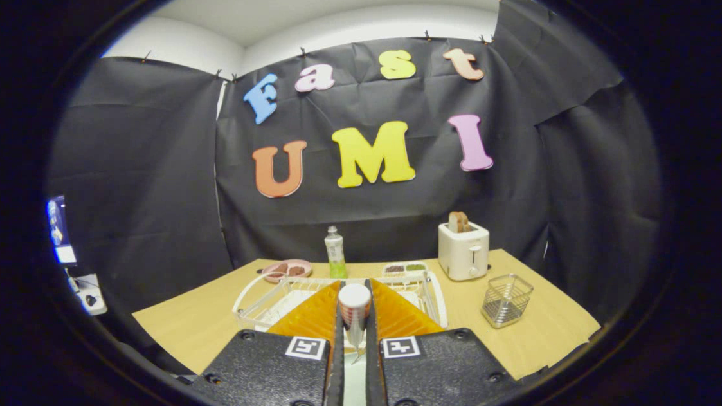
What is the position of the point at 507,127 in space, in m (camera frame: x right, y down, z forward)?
(0.748, -0.437, 0.782)

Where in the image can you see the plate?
(354, 388)

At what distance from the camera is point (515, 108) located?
747mm

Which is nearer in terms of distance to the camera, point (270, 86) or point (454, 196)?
point (454, 196)

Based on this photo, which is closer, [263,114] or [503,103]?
[503,103]

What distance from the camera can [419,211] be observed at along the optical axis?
2.898 ft

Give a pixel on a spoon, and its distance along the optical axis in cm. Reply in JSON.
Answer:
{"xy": [354, 314], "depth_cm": 8.9}

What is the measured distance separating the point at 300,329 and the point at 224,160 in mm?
1229

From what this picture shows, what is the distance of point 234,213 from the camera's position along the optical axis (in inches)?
39.34

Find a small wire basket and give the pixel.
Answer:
[505,300]

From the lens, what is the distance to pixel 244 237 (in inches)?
39.60

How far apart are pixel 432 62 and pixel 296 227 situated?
4.159ft

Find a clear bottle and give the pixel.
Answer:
[335, 253]

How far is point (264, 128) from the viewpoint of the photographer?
38.51 inches

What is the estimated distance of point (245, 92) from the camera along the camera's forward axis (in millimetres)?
986

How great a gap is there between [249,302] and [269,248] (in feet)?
1.792

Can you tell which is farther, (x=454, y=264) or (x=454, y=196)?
(x=454, y=196)

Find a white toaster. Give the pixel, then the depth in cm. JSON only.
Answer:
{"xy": [463, 251], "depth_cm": 52.7}

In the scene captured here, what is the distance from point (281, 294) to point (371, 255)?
47.9cm

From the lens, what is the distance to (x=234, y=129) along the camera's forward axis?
98.9 cm

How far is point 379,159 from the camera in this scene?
2.980ft

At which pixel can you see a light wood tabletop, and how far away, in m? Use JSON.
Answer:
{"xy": [209, 324], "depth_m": 0.308}

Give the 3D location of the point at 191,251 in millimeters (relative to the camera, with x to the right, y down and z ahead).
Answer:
(-894, 302, 784)
